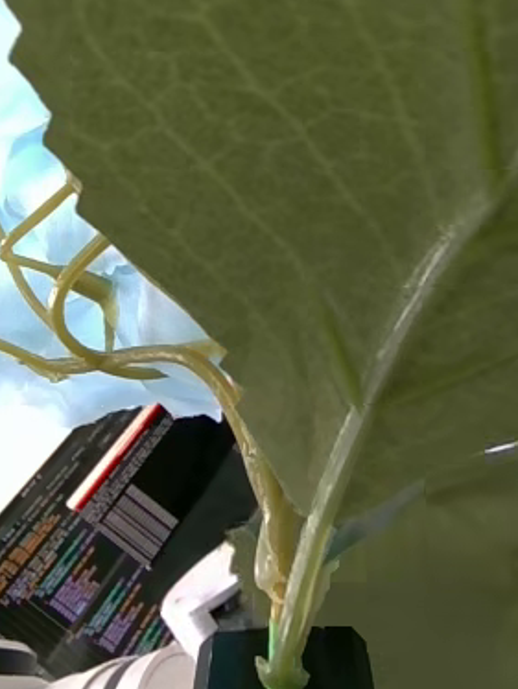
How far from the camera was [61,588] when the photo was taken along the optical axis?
1834 millimetres

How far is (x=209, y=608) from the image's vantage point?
30.5cm

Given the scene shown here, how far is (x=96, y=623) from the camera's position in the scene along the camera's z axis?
1.836 meters

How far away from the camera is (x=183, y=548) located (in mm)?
1988

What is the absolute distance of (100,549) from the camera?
1.901 metres

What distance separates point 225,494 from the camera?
6.894 feet

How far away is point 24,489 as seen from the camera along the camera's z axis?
1893mm

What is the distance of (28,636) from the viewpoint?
177.1 cm

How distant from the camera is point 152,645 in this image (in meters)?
1.865
